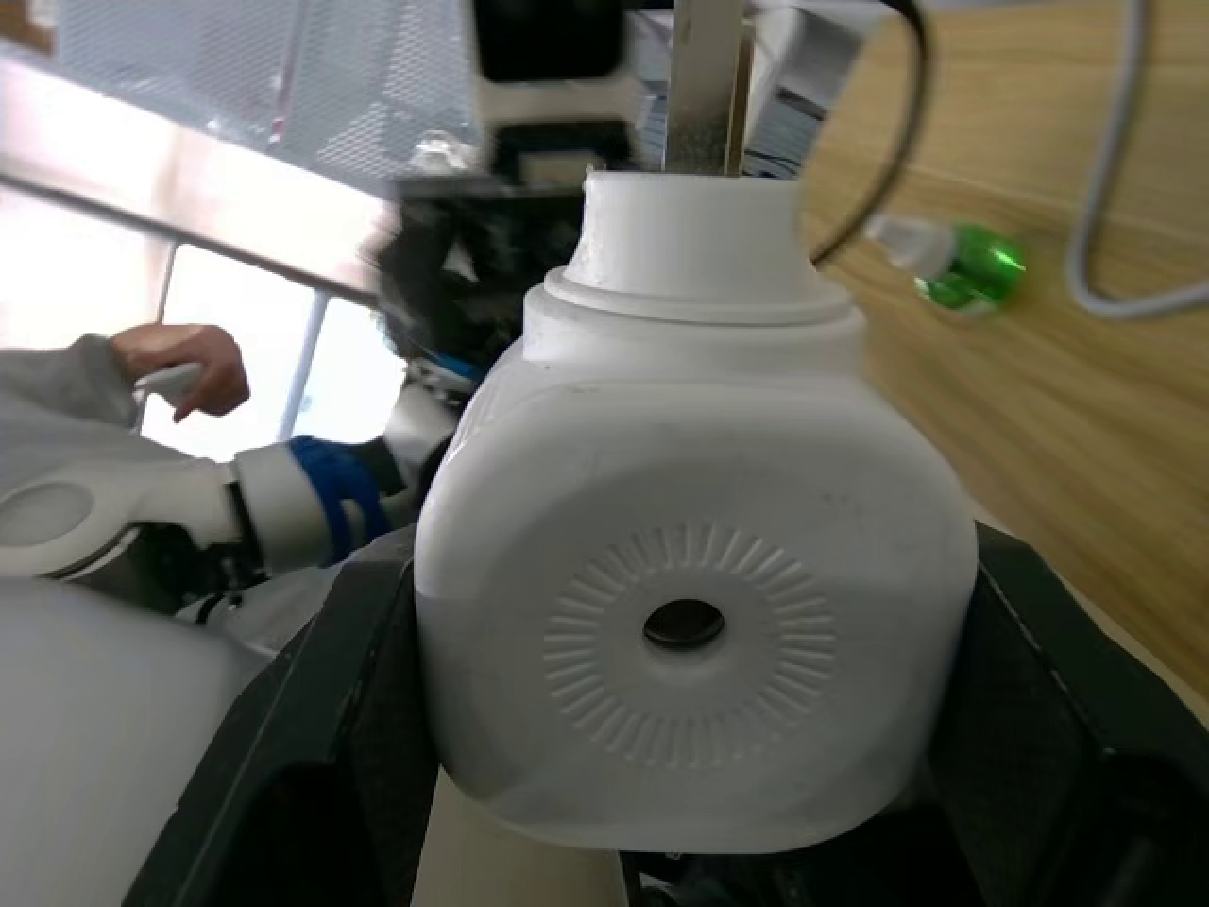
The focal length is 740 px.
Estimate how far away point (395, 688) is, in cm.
7.2
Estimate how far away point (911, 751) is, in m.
0.080
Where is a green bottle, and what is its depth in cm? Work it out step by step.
Pixel: (968, 269)
Edges: (924, 293), (957, 225)
Size in pixels = √((957 − 924)² + (293 − 225)²) = 76 px
Real size ≈ 3.5 cm
Depth = focal length × real size ÷ size in pixels = 740 × 3.5 ÷ 76 = 34.1 cm
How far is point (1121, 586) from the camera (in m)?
0.277
